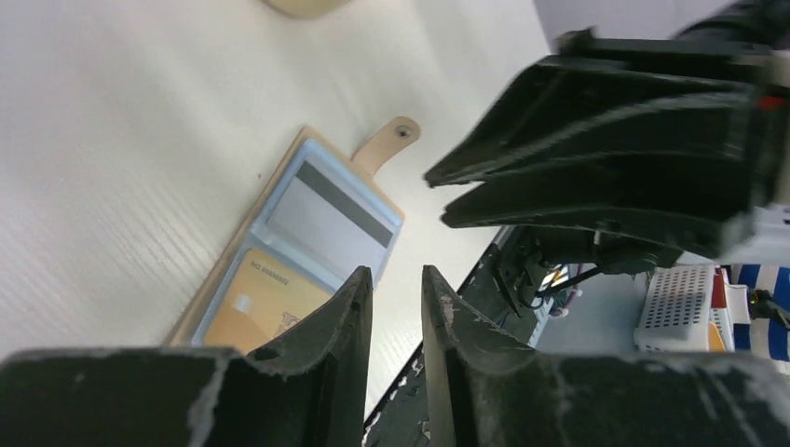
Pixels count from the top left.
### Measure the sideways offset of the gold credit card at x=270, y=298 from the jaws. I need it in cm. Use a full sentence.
Seen from the wrist camera, the gold credit card at x=270, y=298 is offset from the fingertips by 7.0 centimetres to the left.

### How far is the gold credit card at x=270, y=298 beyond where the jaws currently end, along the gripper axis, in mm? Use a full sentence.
The gold credit card at x=270, y=298 lies ahead of the gripper tips, along the gripper axis, by 29 millimetres.

